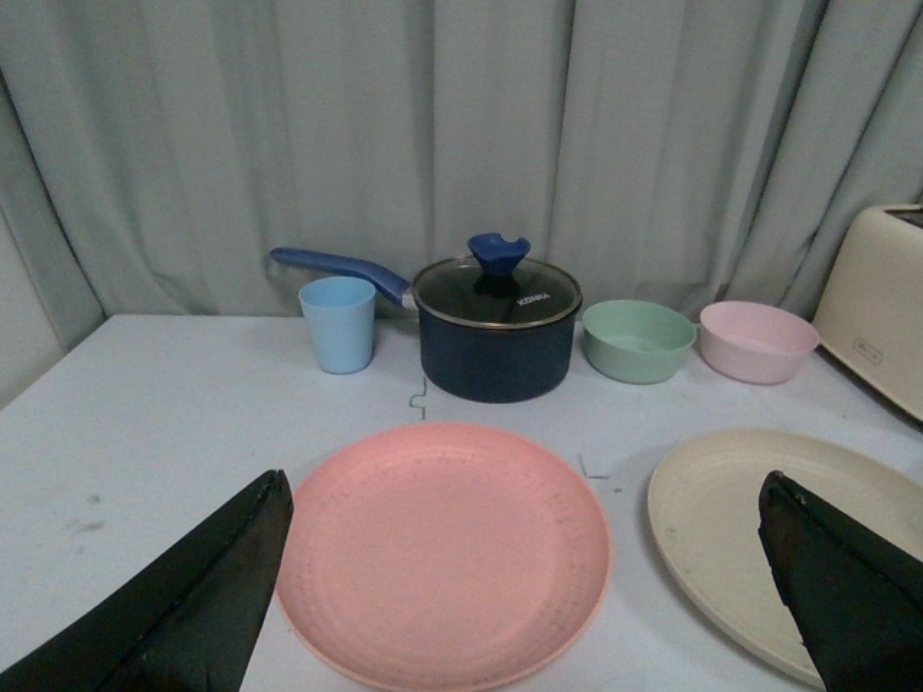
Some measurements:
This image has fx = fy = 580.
Relative to my fingertips, how far to the side is the pink plate near [440, 555]? [cm] Tell me briefly. -> From here, 2.3cm left.
The pink plate near [440, 555]: how far in front of the fingers, along the direction the hand points? [cm] Answer in a sentence. -> The pink plate near [440, 555] is 20.4cm ahead.
